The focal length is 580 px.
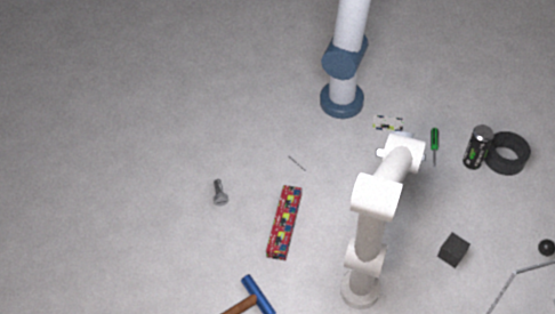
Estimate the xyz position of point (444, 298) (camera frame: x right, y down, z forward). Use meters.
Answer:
(0.383, 0.325, 1.290)

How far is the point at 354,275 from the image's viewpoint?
121.0cm

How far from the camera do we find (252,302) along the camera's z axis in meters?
1.29

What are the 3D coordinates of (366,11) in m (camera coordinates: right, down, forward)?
(0.209, -0.342, 1.359)

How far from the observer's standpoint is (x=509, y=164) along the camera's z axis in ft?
4.75

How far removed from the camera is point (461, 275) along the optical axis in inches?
52.03

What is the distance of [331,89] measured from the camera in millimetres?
1589

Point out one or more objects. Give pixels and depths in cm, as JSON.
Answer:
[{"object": "box", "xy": [283, 223], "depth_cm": 138.8}, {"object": "card", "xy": [387, 123], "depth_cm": 160.7}]

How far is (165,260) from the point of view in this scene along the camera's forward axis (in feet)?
4.55

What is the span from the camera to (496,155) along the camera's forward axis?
1467 mm

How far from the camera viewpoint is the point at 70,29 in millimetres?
1886
